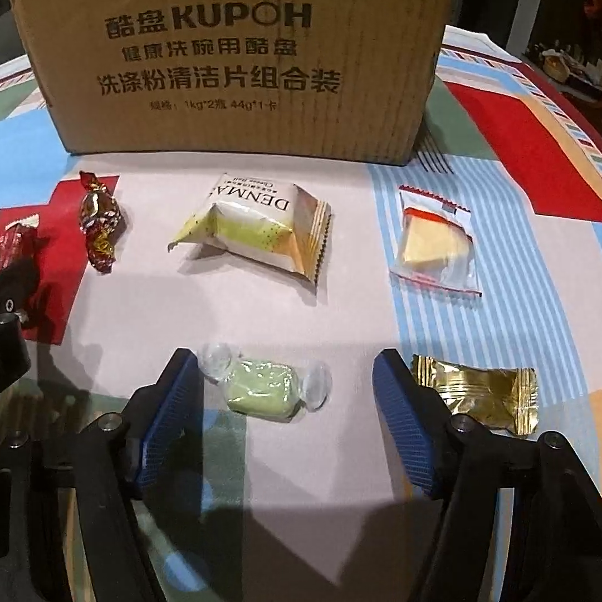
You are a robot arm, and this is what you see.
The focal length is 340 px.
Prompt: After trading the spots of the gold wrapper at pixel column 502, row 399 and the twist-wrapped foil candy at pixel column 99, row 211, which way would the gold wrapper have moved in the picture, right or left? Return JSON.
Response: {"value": "left"}

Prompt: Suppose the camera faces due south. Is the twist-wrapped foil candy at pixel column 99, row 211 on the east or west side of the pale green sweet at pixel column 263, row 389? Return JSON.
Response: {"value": "east"}

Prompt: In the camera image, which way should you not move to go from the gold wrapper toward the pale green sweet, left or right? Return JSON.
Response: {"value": "right"}

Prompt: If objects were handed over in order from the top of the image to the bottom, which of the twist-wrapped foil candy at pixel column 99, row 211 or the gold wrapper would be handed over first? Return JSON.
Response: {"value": "the twist-wrapped foil candy"}

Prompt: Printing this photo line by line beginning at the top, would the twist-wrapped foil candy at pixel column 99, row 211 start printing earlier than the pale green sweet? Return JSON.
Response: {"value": "yes"}

